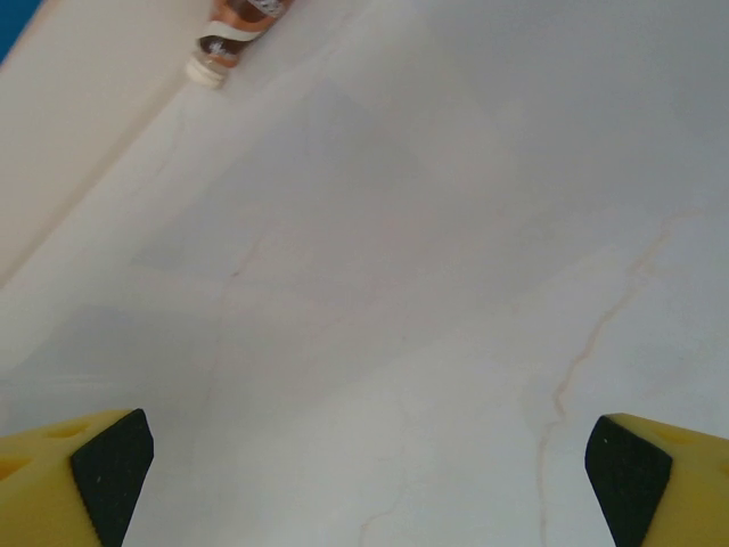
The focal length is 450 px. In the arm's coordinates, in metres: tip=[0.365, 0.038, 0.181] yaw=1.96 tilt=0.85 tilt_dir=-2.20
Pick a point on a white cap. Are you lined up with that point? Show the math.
White cap: at (203, 71)
Going straight down, the gripper lands at: (532, 400)
Gap right in the image ≈ -0.253 m
Gap up in the image ≈ 0.278 m
Image right, in the arm's axes = (cos(yaw), sin(yaw)) = (cos(1.96), sin(1.96)) = (-0.379, 0.925)
Image up, in the arm's axes = (-sin(yaw), cos(yaw)) = (-0.925, -0.379)
Move = gap right · image right + gap up · image up = -0.253 · (-0.379, 0.925) + 0.278 · (-0.925, -0.379) = (-0.161, -0.339) m
Goal = tip + move = (0.365, 0.038) + (-0.161, -0.339) = (0.204, -0.301) m
Length of the move = √((-0.161)² + (-0.339)²) = 0.375 m
Lined up (within 0.02 m)? 0.375 ≥ 0.02, so no
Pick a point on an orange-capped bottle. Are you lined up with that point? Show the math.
Orange-capped bottle: at (239, 22)
Going straight down, the gripper lands at: (532, 400)
Gap right in the image ≈ -0.201 m
Gap up in the image ≈ 0.298 m
Image right, in the arm's axes = (cos(yaw), sin(yaw)) = (cos(1.96), sin(1.96)) = (-0.379, 0.925)
Image up, in the arm's axes = (-sin(yaw), cos(yaw)) = (-0.925, -0.379)
Move = gap right · image right + gap up · image up = -0.201 · (-0.379, 0.925) + 0.298 · (-0.925, -0.379) = (-0.199, -0.299) m
Goal = tip + move = (0.365, 0.038) + (-0.199, -0.299) = (0.166, -0.261) m
Length of the move = √((-0.199)² + (-0.299)²) = 0.359 m
Lined up (within 0.02 m)? 0.359 ≥ 0.02, so no
